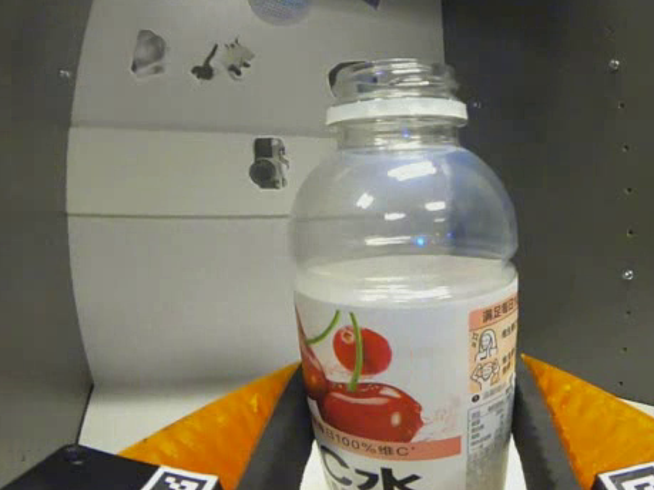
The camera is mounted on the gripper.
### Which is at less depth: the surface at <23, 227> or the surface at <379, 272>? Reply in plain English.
The surface at <379, 272>.

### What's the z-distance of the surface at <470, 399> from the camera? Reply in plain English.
I'd say 0.10 m.

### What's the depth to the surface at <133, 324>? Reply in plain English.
0.35 m, roughly.

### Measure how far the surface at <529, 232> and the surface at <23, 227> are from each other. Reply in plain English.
Estimated: 0.36 m.

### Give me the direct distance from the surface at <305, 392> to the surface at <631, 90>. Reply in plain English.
Approximately 0.28 m.

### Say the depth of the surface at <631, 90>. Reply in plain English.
Around 0.23 m.

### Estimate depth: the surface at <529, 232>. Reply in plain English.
The surface at <529, 232> sits about 0.34 m away.

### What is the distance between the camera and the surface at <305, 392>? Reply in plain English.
The surface at <305, 392> sits about 0.14 m away.

